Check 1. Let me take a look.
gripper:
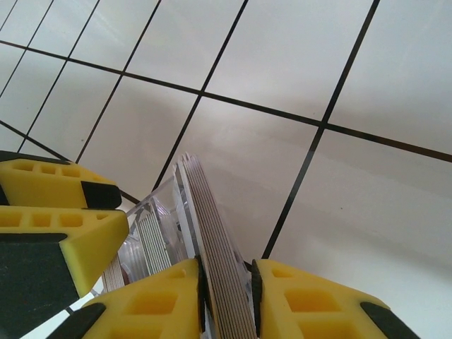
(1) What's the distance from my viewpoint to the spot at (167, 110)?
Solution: 9.2 inches.
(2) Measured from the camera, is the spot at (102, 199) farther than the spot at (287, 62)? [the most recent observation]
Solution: No.
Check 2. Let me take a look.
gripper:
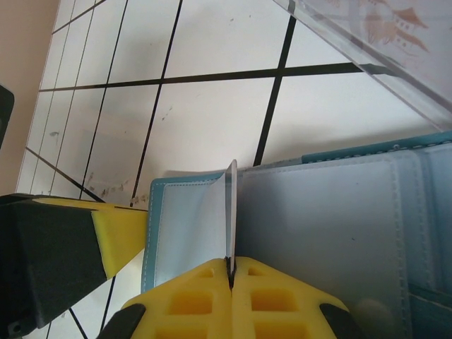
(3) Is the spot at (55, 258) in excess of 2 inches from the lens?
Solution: Yes.
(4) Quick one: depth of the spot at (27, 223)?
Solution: 4.9 inches.
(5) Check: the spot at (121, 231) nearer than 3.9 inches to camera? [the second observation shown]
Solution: No.
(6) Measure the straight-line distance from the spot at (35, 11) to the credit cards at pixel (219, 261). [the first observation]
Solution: 18.5 inches.
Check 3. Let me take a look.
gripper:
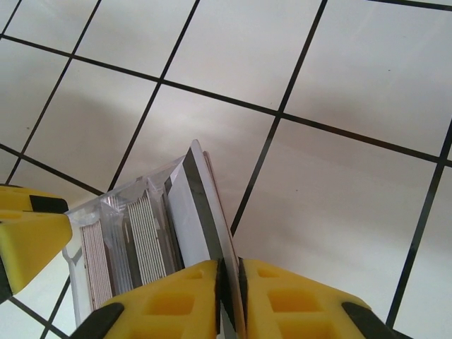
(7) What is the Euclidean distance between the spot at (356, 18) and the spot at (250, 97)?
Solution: 3.6 inches.
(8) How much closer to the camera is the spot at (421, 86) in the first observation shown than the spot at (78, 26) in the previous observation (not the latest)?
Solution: 8.3 inches.
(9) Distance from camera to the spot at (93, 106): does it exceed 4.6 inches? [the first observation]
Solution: Yes.
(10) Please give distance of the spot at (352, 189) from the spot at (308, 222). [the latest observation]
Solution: 1.3 inches.
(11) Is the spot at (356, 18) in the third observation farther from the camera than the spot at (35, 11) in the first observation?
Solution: No.
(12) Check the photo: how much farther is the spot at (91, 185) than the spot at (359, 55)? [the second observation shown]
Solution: 6.0 inches.
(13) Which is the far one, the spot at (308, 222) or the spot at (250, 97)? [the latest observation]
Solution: The spot at (250, 97).
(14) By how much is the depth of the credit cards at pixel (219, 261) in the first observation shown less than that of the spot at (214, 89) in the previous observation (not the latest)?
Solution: 2.6 inches.
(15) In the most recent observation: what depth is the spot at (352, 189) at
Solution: 6.7 inches.
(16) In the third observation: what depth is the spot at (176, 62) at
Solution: 8.7 inches.
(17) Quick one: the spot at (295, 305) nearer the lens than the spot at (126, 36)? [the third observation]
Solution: Yes.
